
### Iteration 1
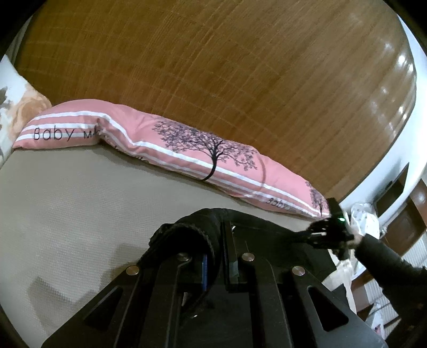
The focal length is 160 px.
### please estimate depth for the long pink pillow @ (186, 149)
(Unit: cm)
30.3 centimetres.

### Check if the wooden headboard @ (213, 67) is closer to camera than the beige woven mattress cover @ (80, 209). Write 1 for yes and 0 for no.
0

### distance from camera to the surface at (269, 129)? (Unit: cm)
49.4 centimetres.


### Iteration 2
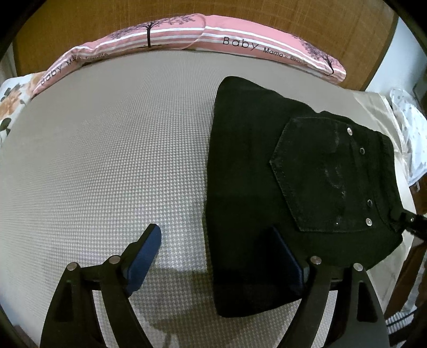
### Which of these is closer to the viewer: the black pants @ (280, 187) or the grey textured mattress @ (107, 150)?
The black pants.

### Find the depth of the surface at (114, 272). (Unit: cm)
5.9 centimetres.

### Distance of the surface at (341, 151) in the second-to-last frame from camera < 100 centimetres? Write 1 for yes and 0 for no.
1

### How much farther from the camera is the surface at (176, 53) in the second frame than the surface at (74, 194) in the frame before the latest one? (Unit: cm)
12.7 centimetres.

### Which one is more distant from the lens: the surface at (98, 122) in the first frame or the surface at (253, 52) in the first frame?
The surface at (253, 52) in the first frame.

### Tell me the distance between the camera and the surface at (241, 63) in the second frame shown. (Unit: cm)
31.1 centimetres.

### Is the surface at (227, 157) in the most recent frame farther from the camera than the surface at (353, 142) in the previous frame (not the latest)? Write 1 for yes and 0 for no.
0

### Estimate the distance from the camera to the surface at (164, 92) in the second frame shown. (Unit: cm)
21.3 centimetres.

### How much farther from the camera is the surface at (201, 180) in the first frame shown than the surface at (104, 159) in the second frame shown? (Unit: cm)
20.5 centimetres.

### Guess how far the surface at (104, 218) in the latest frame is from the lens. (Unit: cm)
11.9 centimetres.

